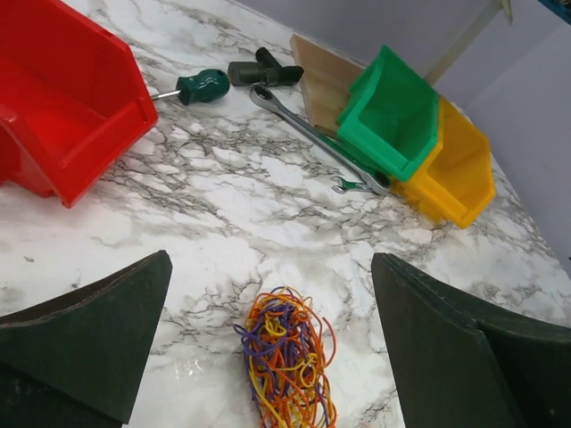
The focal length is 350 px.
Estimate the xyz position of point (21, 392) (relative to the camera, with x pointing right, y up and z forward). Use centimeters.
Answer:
(-5.0, -3.3, 6.5)

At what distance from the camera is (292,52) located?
581mm

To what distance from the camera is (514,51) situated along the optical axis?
0.813m

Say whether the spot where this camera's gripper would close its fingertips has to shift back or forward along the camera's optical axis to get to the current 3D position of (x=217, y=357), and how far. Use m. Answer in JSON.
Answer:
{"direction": "forward", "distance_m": 0.113}

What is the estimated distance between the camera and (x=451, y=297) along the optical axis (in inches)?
3.74

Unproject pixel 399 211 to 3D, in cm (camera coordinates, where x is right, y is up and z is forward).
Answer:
(15.9, 0.9, 49.8)

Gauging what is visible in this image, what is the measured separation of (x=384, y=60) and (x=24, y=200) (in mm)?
496

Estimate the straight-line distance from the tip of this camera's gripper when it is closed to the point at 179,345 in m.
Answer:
0.146

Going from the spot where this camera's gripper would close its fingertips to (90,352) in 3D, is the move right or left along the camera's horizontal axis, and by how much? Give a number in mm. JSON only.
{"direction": "left", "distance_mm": 43}

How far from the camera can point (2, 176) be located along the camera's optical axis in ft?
0.788

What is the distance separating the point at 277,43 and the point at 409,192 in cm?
32.5

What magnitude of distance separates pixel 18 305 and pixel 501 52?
39.25 inches

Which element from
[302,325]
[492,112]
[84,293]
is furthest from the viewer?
[492,112]

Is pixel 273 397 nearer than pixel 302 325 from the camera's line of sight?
Yes

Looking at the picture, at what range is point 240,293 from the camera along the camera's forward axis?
0.985 ft

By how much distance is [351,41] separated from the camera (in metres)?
0.695

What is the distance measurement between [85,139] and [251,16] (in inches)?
17.04

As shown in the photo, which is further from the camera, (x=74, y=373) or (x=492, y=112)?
(x=492, y=112)

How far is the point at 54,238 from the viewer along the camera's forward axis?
0.808 ft

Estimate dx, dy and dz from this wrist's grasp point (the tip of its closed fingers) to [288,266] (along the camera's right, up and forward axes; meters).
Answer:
(0.007, -0.028, 0.193)

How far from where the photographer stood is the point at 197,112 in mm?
388

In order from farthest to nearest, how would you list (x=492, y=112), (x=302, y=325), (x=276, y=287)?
(x=492, y=112), (x=276, y=287), (x=302, y=325)

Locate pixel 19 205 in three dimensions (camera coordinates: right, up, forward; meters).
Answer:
(-0.191, 0.009, 0.245)

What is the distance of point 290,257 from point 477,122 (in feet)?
2.658

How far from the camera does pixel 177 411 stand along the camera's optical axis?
23.1 centimetres

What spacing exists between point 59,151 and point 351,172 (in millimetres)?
340

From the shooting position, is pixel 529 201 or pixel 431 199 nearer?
pixel 431 199
